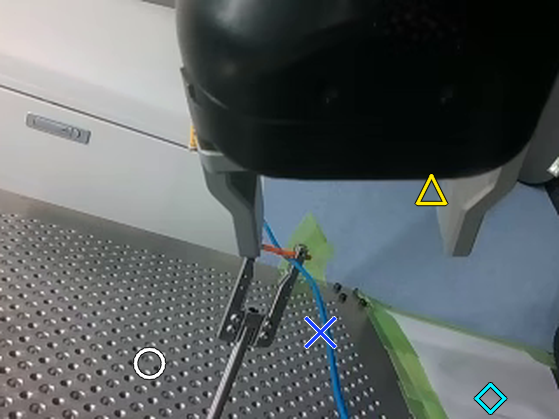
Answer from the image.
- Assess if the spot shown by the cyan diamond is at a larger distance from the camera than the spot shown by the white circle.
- yes
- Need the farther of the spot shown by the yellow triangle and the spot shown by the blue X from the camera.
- the spot shown by the yellow triangle
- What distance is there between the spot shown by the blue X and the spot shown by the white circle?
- 216 mm
